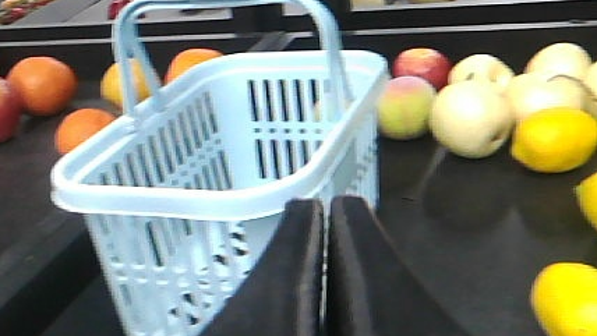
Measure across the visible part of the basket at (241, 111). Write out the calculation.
Actual size ≈ 22.0 cm
Edge pixels: (87, 226), (339, 39)
Size in the image = √((339 − 87)² + (226 − 39)²) = 314 px
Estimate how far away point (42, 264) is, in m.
0.540
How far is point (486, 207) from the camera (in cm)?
65.8
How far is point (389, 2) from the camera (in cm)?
138.6
